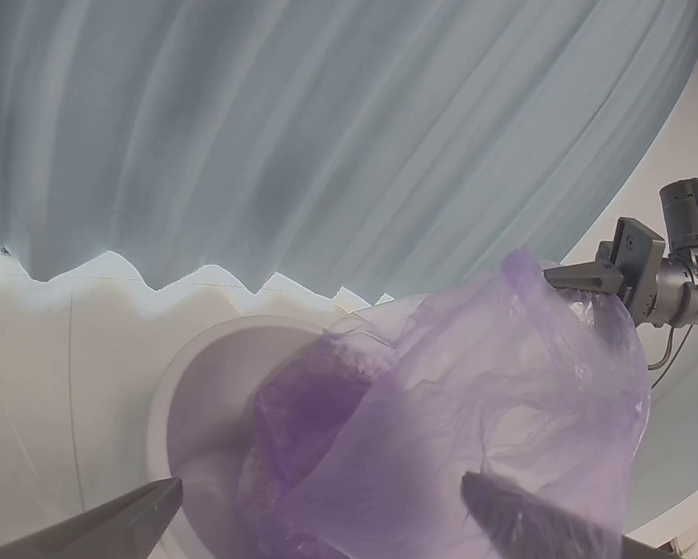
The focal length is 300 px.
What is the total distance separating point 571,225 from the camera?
56.68 inches

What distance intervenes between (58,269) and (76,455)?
0.301 meters

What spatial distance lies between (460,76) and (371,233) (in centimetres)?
39.3

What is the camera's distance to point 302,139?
512 millimetres

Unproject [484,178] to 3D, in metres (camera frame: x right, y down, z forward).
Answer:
(0.396, -0.305, 0.844)

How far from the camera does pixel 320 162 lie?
0.516 m

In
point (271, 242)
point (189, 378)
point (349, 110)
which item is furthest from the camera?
point (271, 242)

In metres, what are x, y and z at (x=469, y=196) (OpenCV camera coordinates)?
(0.356, -0.252, 0.867)

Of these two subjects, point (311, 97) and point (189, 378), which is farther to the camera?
point (311, 97)

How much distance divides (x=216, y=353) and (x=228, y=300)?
1.399 feet

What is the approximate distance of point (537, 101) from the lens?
0.722 meters

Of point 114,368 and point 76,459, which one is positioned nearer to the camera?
point 76,459

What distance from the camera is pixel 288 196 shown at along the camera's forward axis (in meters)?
0.545

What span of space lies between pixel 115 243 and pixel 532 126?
3.544 feet

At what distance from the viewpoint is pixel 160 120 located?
373mm

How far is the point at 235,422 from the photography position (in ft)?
0.983

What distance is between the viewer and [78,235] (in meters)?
0.364

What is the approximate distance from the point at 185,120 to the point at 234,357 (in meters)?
0.347

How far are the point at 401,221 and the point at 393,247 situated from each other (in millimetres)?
75

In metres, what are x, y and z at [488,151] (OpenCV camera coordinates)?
(0.353, -0.331, 0.714)

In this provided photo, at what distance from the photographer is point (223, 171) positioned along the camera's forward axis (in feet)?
1.507

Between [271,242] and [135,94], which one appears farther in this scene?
[271,242]

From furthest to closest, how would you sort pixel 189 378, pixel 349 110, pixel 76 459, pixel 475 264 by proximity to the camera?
pixel 475 264 > pixel 349 110 > pixel 76 459 > pixel 189 378
